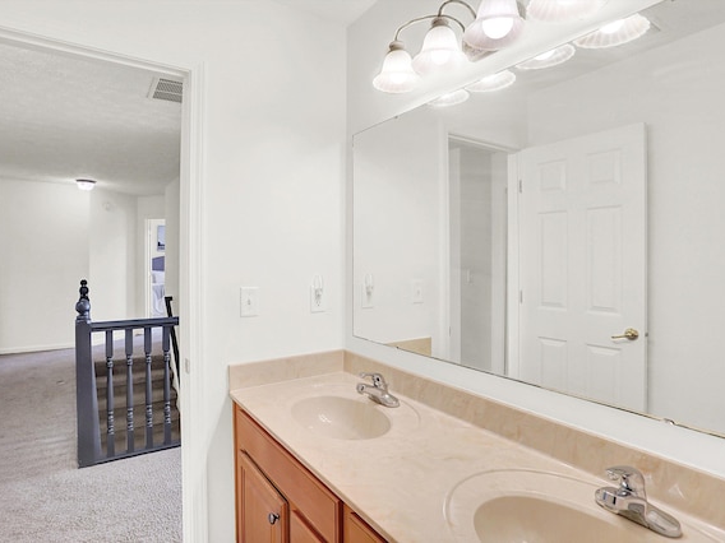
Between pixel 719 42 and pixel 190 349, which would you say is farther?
pixel 190 349

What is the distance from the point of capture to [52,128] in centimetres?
360

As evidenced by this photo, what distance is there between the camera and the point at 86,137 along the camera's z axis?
152 inches

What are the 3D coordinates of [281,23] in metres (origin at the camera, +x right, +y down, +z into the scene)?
(-0.34, -1.03, 1.78)

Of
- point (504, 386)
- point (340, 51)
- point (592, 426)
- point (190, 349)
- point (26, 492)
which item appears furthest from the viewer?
point (26, 492)

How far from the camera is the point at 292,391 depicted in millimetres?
1670

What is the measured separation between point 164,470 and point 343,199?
2.17m

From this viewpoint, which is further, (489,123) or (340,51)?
(340,51)

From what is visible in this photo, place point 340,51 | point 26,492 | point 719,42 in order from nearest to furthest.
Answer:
point 719,42 → point 340,51 → point 26,492

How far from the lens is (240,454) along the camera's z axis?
1612 millimetres

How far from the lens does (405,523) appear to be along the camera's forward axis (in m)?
0.82

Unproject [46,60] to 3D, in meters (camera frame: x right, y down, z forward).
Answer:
(-1.77, -1.18, 2.37)

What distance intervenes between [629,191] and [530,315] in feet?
1.34

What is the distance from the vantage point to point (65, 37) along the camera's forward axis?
4.43 ft

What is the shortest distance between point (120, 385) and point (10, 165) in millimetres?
3249

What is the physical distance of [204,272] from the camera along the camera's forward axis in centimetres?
161

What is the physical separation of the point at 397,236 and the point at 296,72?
83cm

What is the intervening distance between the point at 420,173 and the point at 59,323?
6.61 meters

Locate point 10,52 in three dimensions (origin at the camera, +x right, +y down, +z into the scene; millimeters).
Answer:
(-1899, -1182, 2278)

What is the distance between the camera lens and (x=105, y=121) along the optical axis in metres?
3.44

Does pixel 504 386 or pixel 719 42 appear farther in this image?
pixel 504 386

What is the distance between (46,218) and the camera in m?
6.04

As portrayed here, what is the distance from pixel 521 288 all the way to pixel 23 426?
4.03 meters
